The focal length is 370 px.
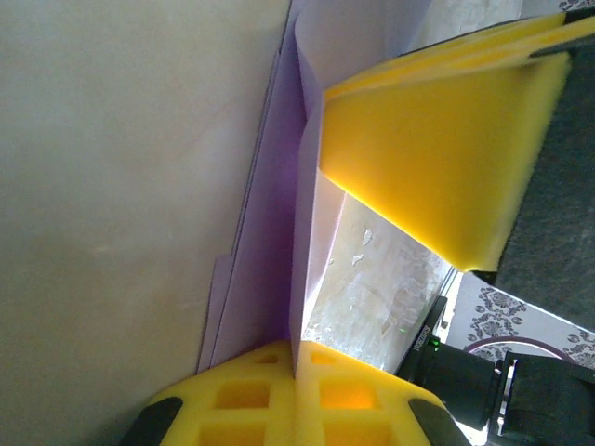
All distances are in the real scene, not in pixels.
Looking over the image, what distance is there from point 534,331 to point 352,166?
2.115 feet

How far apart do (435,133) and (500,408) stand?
1.047 feet

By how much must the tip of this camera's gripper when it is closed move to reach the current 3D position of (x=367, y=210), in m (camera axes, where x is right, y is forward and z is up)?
(0.028, 0.045, 0.040)

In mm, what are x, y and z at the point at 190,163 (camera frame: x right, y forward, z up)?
(-17, 60, 10)

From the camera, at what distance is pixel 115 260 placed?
53mm

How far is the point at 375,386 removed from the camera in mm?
70

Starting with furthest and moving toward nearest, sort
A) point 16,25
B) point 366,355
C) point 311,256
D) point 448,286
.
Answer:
point 448,286
point 366,355
point 311,256
point 16,25

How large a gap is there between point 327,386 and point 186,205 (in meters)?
0.044

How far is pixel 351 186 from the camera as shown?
0.072m

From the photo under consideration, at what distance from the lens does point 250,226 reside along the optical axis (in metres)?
0.078

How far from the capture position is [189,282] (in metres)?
0.067

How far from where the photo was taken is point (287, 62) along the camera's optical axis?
0.075 metres

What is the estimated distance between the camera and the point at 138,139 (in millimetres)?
51

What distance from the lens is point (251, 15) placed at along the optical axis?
6.4cm

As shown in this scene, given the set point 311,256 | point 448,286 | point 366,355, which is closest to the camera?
point 311,256

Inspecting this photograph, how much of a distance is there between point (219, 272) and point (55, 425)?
0.114 ft

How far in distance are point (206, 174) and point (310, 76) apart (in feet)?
0.105

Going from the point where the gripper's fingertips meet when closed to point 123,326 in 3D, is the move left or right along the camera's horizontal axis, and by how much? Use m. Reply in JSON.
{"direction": "left", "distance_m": 0.027}

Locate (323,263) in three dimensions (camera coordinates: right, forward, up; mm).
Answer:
(10, 116, -12)

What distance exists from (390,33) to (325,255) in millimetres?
73

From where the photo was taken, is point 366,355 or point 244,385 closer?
point 244,385

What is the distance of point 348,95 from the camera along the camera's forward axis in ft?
0.226

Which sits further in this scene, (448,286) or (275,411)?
(448,286)

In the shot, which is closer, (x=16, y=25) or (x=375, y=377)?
(x=16, y=25)

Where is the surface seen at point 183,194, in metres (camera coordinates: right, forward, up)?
(-0.018, 0.061, 0.005)

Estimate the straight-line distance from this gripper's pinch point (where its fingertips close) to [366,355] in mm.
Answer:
112

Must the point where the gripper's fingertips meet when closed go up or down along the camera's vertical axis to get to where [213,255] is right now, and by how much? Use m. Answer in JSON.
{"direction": "up", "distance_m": 0.029}
